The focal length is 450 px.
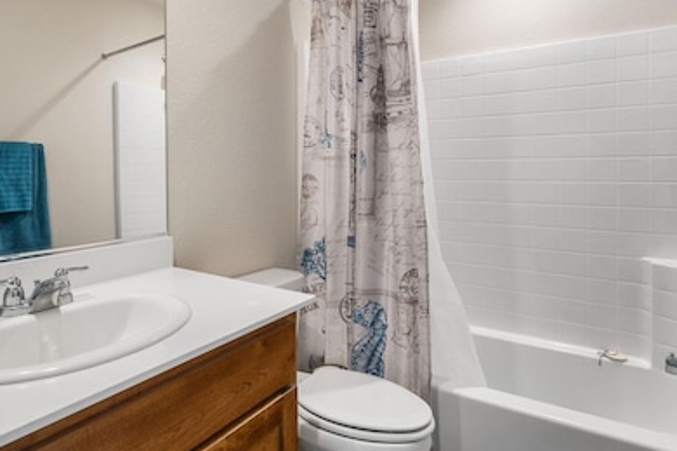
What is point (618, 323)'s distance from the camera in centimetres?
217

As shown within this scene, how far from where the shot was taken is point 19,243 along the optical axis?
104cm

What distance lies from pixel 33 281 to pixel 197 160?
0.61m

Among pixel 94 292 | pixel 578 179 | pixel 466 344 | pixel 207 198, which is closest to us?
pixel 94 292

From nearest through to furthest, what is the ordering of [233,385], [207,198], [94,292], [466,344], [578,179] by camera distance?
[233,385]
[94,292]
[207,198]
[466,344]
[578,179]

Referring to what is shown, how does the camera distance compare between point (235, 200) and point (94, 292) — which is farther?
point (235, 200)

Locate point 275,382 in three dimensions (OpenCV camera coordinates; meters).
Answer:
(-0.15, 0.36, 1.07)

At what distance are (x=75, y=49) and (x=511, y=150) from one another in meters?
1.96

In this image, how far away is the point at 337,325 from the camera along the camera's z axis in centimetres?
179

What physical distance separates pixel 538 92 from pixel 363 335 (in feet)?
4.72

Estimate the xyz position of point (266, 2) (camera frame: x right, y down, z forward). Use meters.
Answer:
(-0.30, -0.91, 1.72)

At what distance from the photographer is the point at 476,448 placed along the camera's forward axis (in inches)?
69.4

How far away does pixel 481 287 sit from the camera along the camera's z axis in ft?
8.05

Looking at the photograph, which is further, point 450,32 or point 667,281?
point 450,32

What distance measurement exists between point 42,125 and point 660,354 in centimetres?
239

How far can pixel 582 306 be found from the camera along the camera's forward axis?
224cm

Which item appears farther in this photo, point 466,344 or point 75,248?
point 466,344

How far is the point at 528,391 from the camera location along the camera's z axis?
7.52 feet

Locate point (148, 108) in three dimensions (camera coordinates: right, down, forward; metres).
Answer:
(-0.58, -0.36, 1.29)

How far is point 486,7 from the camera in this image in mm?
2340

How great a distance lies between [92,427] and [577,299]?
84.5 inches

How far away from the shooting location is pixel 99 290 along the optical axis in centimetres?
114

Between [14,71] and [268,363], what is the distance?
3.04ft
